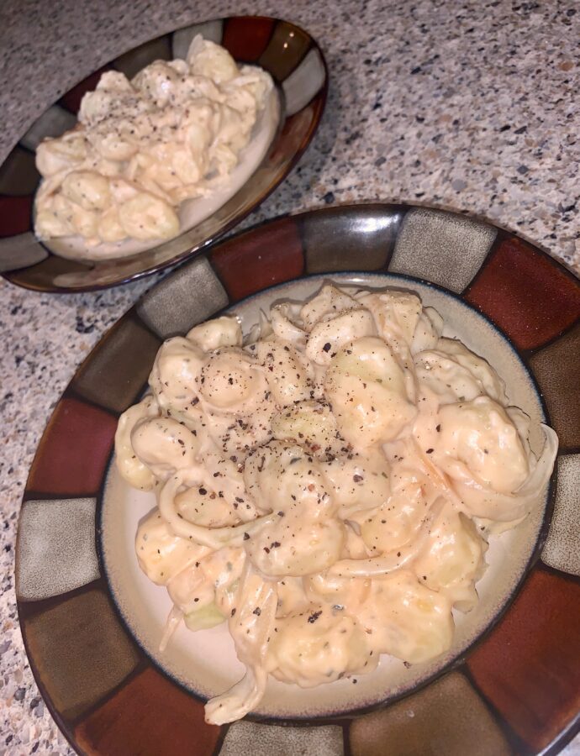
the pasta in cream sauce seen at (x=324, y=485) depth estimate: 36.5 cm
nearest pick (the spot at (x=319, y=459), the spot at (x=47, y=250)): the spot at (x=319, y=459)
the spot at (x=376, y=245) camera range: 43.3 cm
